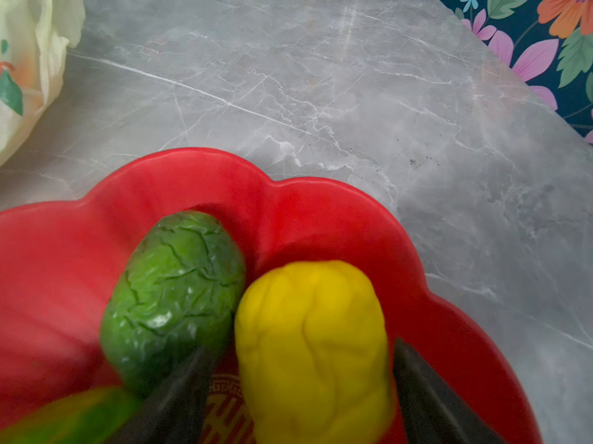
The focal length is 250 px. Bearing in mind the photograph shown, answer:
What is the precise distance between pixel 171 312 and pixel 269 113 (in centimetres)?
17.0

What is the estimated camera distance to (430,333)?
0.113 metres

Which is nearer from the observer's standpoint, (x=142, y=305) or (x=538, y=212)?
(x=142, y=305)

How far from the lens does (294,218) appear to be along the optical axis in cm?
13.2

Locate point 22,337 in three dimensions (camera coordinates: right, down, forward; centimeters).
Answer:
(-12.1, 4.8, 11.4)

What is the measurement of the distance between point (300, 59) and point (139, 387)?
0.869ft

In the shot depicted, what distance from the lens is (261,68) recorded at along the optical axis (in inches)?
9.23

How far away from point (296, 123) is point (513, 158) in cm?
19.8

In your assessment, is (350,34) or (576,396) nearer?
(576,396)

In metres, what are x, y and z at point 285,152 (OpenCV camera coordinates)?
(-0.008, -0.052, 0.197)

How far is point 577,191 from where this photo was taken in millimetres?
214

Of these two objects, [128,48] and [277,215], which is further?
[128,48]

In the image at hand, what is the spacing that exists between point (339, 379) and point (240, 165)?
0.319ft

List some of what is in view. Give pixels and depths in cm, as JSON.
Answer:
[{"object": "plate", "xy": [45, 249], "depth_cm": 11.3}, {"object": "lemon", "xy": [314, 326], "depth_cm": 8.7}]

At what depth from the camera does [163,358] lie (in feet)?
0.298

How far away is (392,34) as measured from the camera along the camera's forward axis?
11.00 inches

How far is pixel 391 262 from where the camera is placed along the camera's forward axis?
12.1cm

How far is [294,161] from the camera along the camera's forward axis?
0.638 feet
